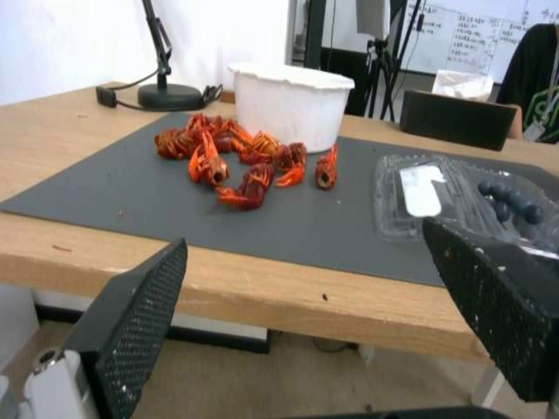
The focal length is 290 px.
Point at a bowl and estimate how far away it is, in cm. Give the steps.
Location: (291, 107)
Edges: (234, 84), (341, 119)
Size in the image = √((341 − 234)² + (119 − 84)²) = 113 px
True size ≈ 18.6 cm
Distance = focal length × true size ÷ size in the image = 290 × 18.6 ÷ 113 = 47.7 cm
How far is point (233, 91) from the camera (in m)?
0.780
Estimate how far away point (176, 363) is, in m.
1.053
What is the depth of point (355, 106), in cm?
247.4
